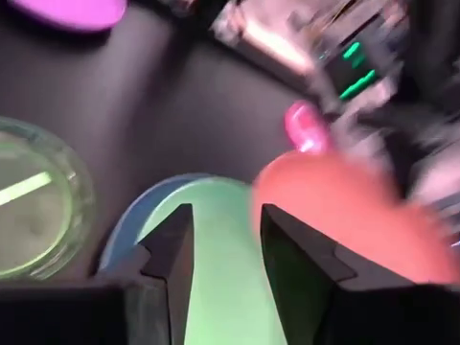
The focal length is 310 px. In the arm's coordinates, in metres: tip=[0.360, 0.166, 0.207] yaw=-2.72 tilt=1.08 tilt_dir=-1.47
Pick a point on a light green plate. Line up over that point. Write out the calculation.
Light green plate: at (233, 317)
Going straight down, the gripper lands at: (80, 325)
Gap right in the image ~ 0.156 m
Gap up in the image ~ 0.023 m
Image right, in the arm's axes = (cos(yaw), sin(yaw)) = (cos(-2.72), sin(-2.72)) = (-0.912, -0.409)
Image up, in the arm's axes = (-sin(yaw), cos(yaw)) = (0.409, -0.912)
Move = gap right * image right + gap up * image up = 0.156 * (-0.912, -0.409) + 0.023 * (0.409, -0.912) = (-0.133, -0.085) m
New position = tip + move = (0.360, 0.166) + (-0.133, -0.085) = (0.227, 0.081) m
Distance to move = sqrt((-0.133)**2 + (-0.085)**2) = 0.158 m
Lined up before moving (within 0.02 m)? 0.158 >= 0.02, so no
